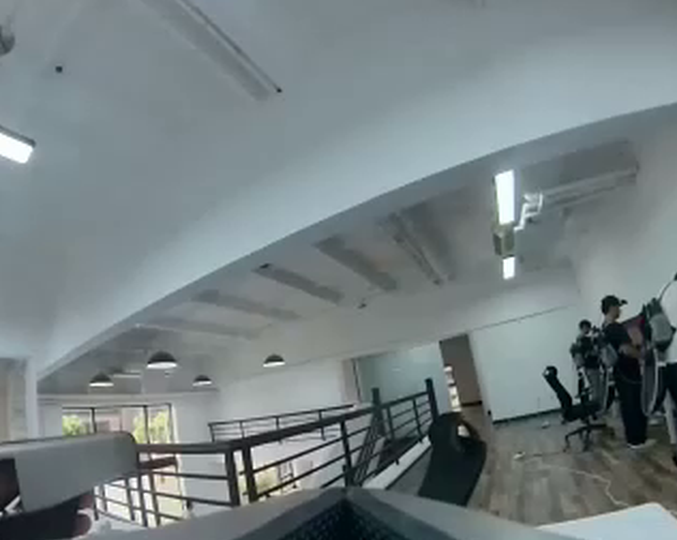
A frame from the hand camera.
The surface at (91, 309): how much farther than the surface at (163, 243)?
51 centimetres
How far is the surface at (570, 228) from the surface at (91, 309)?
626 centimetres
Identify the one closer to the camera: the surface at (626, 251) or the surface at (570, 228).
the surface at (626, 251)
Please tell me whether the surface at (71, 470) or the surface at (358, 247) is farther from the camera.
the surface at (358, 247)
Compute the depth of the surface at (513, 410) in camera coordinates.
461 centimetres
Quick check: how far is the surface at (513, 410) from the surface at (163, 243)?
542 centimetres
Please estimate how far the surface at (358, 247) lies from the surface at (71, 470).
489 centimetres
